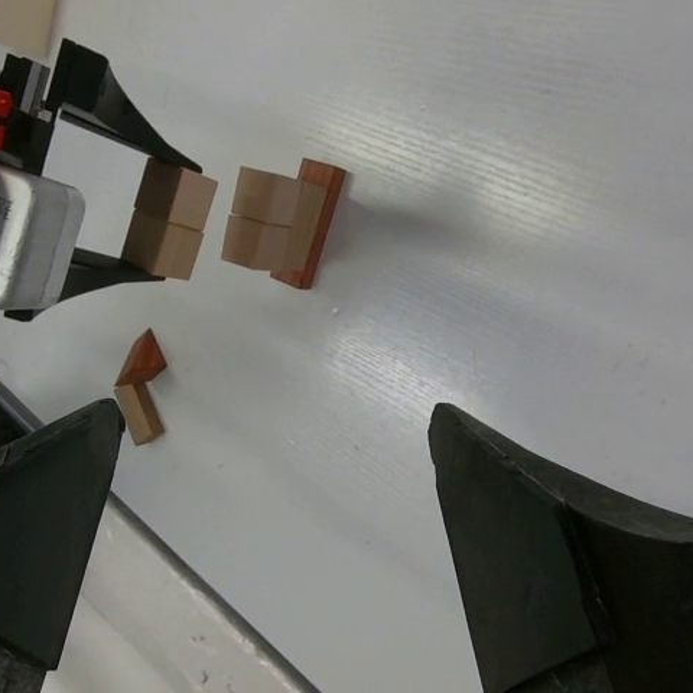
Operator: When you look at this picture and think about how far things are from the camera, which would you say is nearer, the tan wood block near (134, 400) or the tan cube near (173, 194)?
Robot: the tan cube
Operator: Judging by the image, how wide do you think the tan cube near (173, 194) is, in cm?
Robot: around 4.0 centimetres
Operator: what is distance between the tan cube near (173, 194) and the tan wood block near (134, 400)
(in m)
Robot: around 0.274 metres
